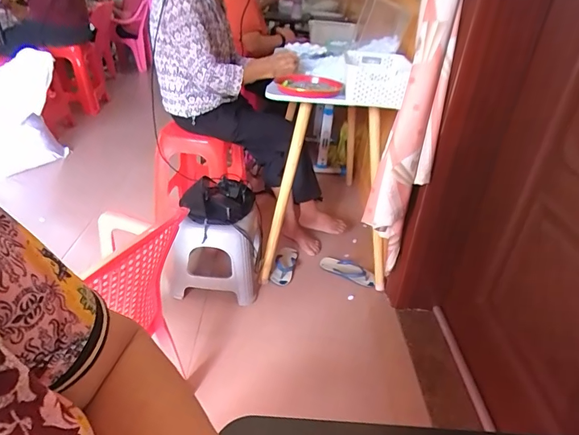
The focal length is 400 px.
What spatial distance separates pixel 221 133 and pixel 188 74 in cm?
26.9

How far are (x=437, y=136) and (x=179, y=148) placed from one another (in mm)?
1006

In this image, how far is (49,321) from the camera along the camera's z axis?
0.787 ft

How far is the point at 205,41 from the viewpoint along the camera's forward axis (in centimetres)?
133.7

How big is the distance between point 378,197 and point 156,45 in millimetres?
942

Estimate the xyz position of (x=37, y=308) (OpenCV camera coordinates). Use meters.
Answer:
(-0.144, 0.052, 0.230)

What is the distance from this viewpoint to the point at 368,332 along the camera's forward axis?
56.14 inches

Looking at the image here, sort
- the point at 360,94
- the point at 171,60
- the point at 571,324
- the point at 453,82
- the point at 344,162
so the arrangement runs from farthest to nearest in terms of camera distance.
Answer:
the point at 344,162 > the point at 171,60 > the point at 360,94 > the point at 453,82 > the point at 571,324

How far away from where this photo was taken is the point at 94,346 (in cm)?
27.4

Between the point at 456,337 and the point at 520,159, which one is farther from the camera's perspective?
the point at 456,337

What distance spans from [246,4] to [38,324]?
7.097 feet

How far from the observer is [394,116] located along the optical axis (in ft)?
4.121

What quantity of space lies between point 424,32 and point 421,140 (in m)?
0.304

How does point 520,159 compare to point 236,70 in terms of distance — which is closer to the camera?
point 520,159

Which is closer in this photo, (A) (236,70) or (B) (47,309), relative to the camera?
(B) (47,309)

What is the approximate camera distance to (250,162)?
7.784 feet

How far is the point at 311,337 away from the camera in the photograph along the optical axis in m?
1.459

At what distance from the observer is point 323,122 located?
7.744 ft

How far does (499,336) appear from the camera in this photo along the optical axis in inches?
49.89

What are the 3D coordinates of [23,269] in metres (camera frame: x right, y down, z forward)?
(-0.150, 0.029, 0.226)

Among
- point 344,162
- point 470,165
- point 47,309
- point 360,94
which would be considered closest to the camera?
point 47,309

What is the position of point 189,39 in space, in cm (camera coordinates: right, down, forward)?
(-33.0, -58.5, 132.3)

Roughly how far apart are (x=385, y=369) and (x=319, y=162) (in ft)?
4.955
